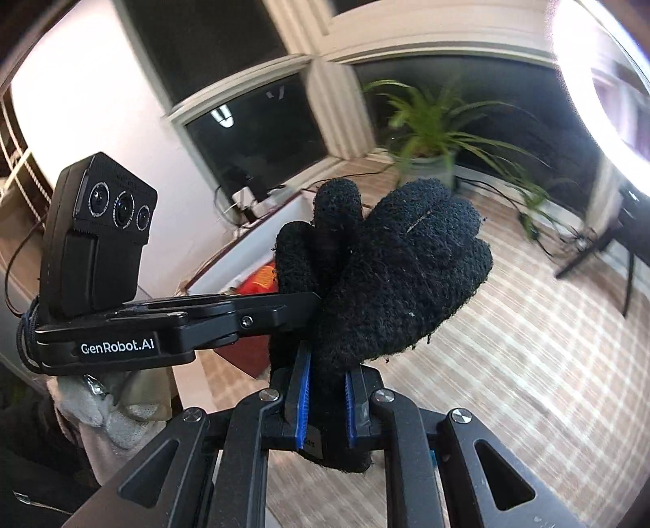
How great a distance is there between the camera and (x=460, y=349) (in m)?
0.294

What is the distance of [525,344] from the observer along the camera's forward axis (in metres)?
0.257

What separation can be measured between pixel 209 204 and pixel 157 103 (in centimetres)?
30.2

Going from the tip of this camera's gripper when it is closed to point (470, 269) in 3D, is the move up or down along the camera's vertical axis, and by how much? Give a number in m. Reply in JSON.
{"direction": "up", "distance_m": 0.043}

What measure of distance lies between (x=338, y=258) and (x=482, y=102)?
499 millimetres

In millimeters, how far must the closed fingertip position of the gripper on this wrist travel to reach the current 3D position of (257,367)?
263

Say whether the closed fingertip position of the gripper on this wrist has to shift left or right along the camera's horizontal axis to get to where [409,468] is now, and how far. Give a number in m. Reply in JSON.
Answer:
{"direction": "right", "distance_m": 0.020}

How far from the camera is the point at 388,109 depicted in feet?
1.855

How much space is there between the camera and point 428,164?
40.9 centimetres

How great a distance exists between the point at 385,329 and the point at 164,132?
1.983 ft

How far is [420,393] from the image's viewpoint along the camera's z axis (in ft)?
0.909

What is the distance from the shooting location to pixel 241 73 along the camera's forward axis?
1.447 feet

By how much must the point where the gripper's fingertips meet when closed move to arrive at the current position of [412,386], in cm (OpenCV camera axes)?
(10.9, 9.6, 15.7)

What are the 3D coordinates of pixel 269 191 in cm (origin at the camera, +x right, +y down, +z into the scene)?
(-15.3, -24.3, 63.1)

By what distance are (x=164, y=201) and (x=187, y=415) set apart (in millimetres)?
589

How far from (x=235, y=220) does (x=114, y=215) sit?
23.35 inches

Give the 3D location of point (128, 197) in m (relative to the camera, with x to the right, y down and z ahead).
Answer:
(-0.091, -0.039, 0.084)

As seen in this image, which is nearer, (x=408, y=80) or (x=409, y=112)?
(x=409, y=112)

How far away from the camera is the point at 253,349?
1.088ft

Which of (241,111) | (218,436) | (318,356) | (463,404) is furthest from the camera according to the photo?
(241,111)

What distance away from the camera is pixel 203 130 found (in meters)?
0.497

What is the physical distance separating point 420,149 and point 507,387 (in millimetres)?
443

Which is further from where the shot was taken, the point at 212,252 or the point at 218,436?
the point at 212,252

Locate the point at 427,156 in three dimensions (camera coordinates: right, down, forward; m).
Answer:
(0.194, -0.240, 0.411)

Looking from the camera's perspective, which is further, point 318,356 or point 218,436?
point 318,356

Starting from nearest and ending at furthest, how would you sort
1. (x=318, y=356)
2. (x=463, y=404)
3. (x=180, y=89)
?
(x=318, y=356), (x=463, y=404), (x=180, y=89)

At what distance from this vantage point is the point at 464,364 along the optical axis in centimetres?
27.9
